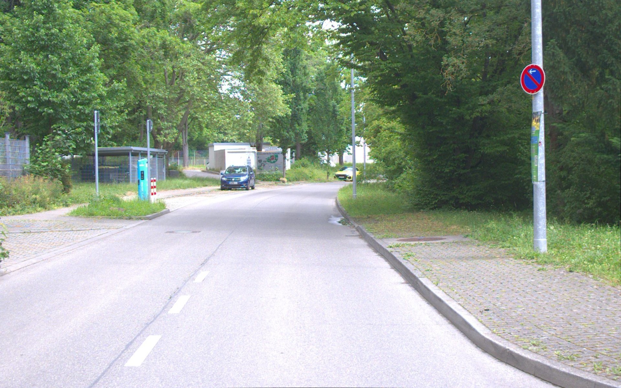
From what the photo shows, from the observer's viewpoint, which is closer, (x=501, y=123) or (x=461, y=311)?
(x=461, y=311)

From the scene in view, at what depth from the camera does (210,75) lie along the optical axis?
7402cm

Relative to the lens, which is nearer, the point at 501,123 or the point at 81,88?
the point at 501,123

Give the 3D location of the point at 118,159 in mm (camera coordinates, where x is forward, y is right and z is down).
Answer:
(75475, -12924, -2033)

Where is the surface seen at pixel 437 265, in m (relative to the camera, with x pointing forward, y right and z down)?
(15.45, 1.79, 1.05)

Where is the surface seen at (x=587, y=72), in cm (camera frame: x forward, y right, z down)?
(1919, 484, -202)

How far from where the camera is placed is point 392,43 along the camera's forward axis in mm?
27988

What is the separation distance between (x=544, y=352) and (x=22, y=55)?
41871 mm

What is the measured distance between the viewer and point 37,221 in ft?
90.7

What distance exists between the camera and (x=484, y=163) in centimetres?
3319

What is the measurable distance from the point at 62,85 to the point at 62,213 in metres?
9.27

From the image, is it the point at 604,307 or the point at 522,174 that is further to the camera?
the point at 522,174

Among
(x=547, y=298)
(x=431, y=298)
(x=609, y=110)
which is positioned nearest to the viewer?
(x=547, y=298)

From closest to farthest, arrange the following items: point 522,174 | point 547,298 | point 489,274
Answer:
point 547,298
point 489,274
point 522,174

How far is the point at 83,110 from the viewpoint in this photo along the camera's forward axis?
38981 mm

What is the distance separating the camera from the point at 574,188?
24.3 meters

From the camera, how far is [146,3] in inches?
2411

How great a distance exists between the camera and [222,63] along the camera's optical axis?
74.1m

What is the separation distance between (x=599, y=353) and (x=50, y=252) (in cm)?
1279

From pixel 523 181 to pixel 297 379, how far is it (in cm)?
2233

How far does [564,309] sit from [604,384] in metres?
3.31

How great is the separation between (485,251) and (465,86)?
12.0 m

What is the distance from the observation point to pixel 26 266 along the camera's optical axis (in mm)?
16431
